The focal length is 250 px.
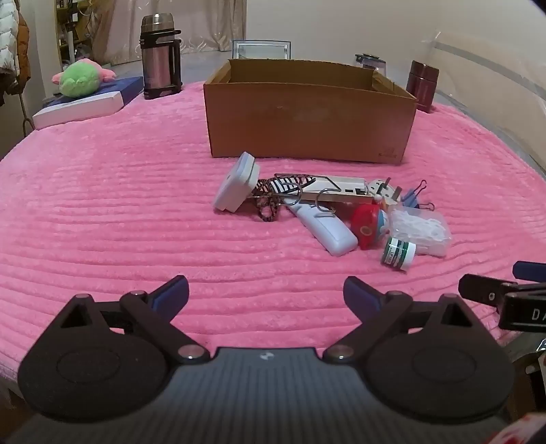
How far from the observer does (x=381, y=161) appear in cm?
40.6

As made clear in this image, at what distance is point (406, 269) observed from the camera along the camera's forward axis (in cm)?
23.9

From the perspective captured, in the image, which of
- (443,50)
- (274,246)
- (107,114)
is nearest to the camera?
(274,246)

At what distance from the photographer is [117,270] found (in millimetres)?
234

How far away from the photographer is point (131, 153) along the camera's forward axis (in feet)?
1.393

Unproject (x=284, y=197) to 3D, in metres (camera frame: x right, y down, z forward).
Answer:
(0.022, -0.024, 0.318)

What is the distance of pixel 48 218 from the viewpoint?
285 millimetres

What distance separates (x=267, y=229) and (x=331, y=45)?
1443 mm

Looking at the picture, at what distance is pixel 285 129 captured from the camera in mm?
373

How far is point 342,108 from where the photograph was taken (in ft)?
1.128

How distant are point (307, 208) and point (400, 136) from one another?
22.7 cm

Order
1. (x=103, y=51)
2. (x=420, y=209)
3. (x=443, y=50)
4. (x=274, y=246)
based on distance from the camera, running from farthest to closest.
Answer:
(x=103, y=51), (x=443, y=50), (x=420, y=209), (x=274, y=246)

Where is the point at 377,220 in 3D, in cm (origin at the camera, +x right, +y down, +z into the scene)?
(12.0, 0.4, 25.8)

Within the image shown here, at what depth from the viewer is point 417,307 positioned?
0.080 metres

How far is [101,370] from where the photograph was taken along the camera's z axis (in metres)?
0.045

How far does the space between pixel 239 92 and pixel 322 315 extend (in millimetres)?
304

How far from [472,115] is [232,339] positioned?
1478 millimetres

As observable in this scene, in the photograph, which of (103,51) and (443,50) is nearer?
(443,50)

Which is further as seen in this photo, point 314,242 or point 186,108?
point 186,108

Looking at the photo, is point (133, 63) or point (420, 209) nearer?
point (420, 209)

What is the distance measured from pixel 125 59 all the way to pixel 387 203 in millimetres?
2438

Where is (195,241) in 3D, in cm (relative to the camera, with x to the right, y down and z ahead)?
(-7.8, 2.7, 27.1)

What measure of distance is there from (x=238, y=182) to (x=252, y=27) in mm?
1340
